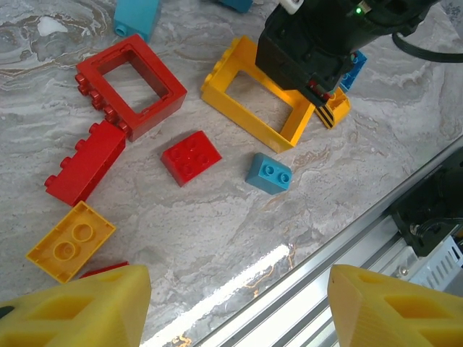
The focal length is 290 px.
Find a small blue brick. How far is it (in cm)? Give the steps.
Pixel: (269, 175)
Edges: (251, 166), (289, 185)
Apparent span = √((289 − 251)² + (185 − 166)²) = 42 px
Real span ≈ 3.9 cm
Depth = focal length × real span / apparent span = 290 × 3.9 / 42 = 26.9 cm
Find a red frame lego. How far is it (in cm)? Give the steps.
Pixel: (132, 50)
Edges: (101, 109), (159, 59)
Apparent span = √((159 − 101)² + (109 − 59)²) = 77 px
Real span ≈ 6.3 cm
Depth = focal length × real span / apparent span = 290 × 6.3 / 77 = 23.7 cm
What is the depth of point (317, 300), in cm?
27.3
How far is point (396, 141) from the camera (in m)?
0.36
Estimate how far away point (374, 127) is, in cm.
35.4
